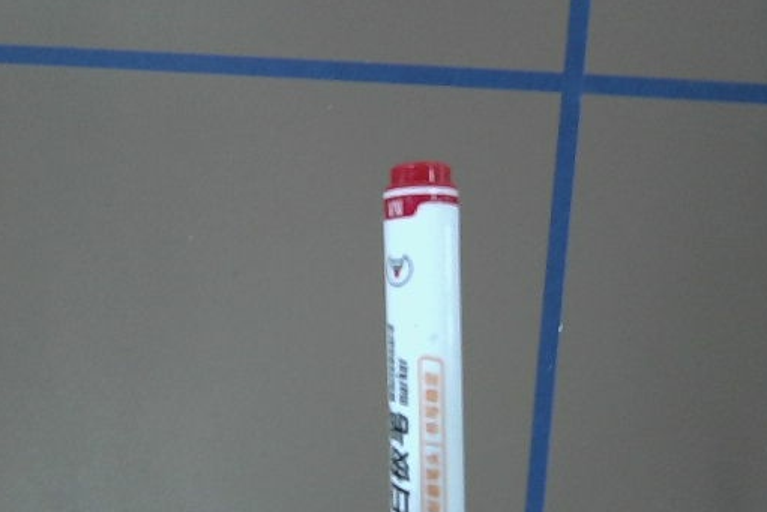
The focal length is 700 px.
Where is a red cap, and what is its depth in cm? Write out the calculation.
Pixel: (424, 171)
Edge pixels: (391, 174), (449, 174)
Span in pixels = 449 - 391 = 58 px
True span: about 1.1 cm
Distance from the camera = focal length * true span / span in pixels = 700 * 1.1 / 58 = 13.3 cm
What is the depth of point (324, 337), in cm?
39.5
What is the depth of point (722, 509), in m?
0.383
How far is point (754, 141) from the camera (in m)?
0.350
